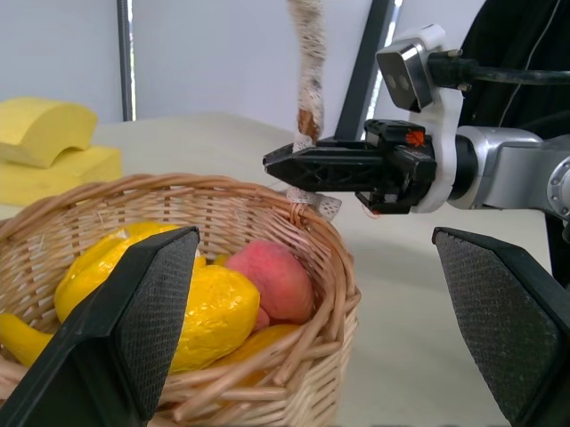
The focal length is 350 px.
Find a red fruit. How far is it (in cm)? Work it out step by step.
Location: (281, 280)
Endpoints: (261, 295), (299, 263)
Size in pixels = sqrt((299 - 261)**2 + (295 - 263)**2) = 50 px
Actual size ~ 3.2 cm
Distance = focal length * actual size / size in pixels = 350 * 3.2 / 50 = 22.4 cm
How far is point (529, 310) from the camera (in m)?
0.063
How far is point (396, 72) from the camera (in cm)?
21.1
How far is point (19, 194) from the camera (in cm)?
36.9
